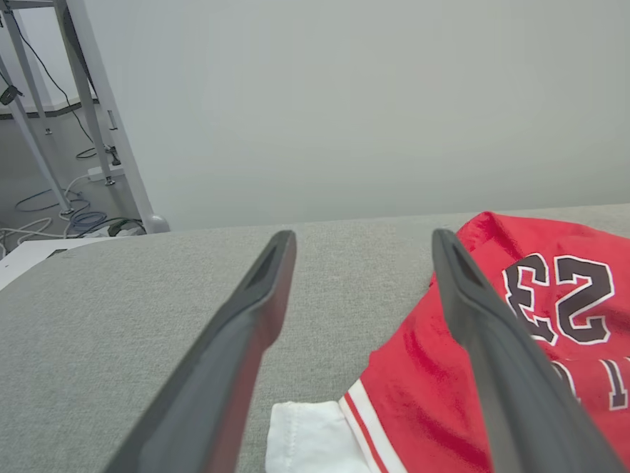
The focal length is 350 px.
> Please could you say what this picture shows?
It shows two dark gripper fingers over a grey surface, with a red and white garment lying on the right side.
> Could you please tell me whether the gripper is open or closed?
The gripper is open, with a clear gap between its two fingers.
> How much farther away does the spot at [98, 139] sit than the spot at [222, 60] in m?
0.879 m.
> Looking at this photo, what's the depth of the spot at [46, 56] in m?
2.457 m.
> How far from the spot at [418, 319] is the garment at pixel [579, 372] in m?
0.108 m.
> What depth does the camera see the spot at [418, 319] at in m?
0.266 m.
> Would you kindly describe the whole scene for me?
A red garment with black-and-white lettering and a white sleeve lies on a grey surface, partly behind the right finger of a gripper. A plain pale panel stands behind the surface. At the upper left, metal frame legs and several cables can be seen on the floor.
